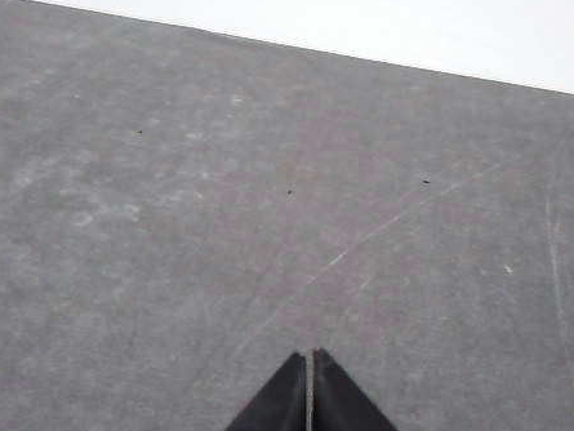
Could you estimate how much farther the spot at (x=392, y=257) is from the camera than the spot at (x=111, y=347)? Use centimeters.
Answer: 9.0 cm
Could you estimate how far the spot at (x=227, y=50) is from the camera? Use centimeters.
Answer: 65.4 cm
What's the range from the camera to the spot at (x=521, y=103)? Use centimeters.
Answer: 64.0 cm
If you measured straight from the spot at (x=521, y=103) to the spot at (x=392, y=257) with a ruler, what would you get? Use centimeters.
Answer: 37.0 cm
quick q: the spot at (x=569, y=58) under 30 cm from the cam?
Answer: nope
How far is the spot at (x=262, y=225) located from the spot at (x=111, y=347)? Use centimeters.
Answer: 13.3 cm
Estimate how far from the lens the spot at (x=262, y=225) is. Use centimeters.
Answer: 37.4 cm
